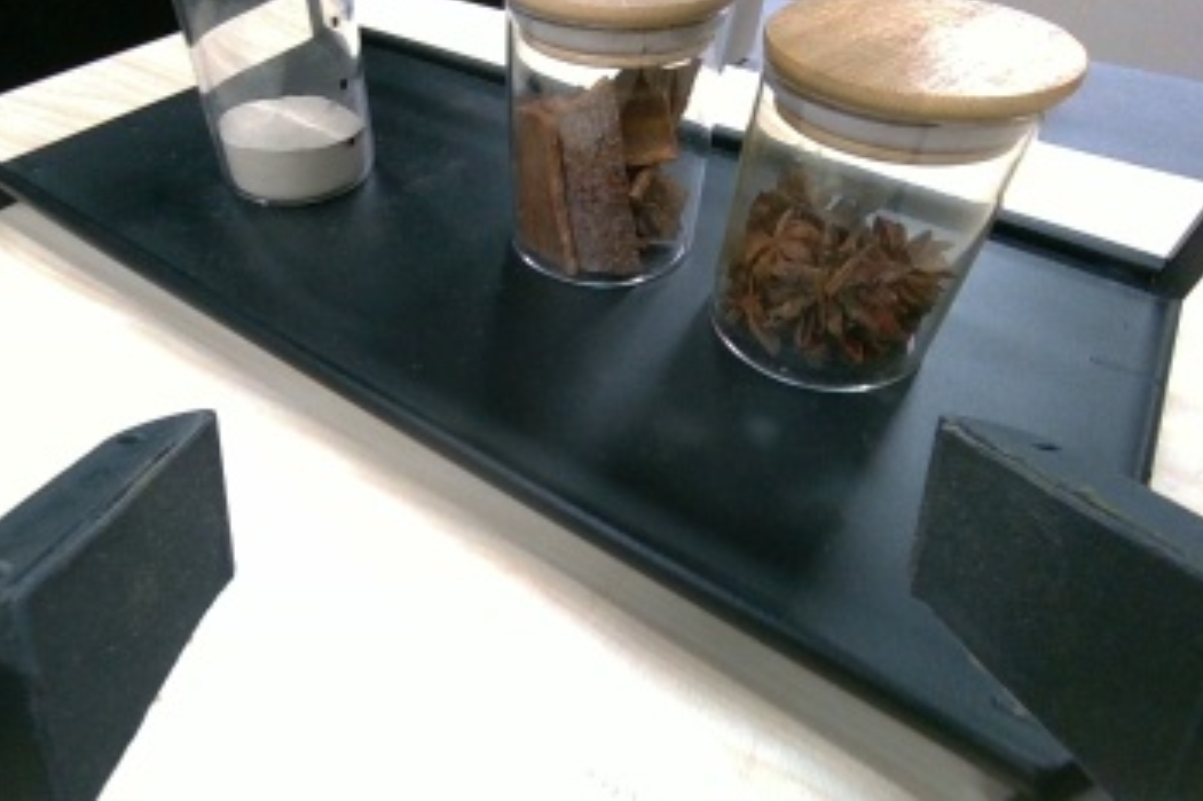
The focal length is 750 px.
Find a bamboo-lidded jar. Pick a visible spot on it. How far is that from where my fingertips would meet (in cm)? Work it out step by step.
Where the fingertips would meet: at (556, 433), depth ≈ 11.2 cm
Bamboo-lidded jar: at (915, 80), depth ≈ 15.5 cm
Ahead = object depth - fingertip depth = 15.5 - 11.2 = 4.3 cm
Right of the fingertips ≈ 7.8 cm
Down from the fingertips ≈ -7.1 cm
Straight-line distance = sqrt(ahead^2 + right^2 + down^2) = sqrt(4.3^2 + 7.8^2 + (-7.1)^2) = 11.4 cm
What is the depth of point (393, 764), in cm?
15.0
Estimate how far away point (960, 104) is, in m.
0.150
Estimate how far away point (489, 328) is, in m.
0.232
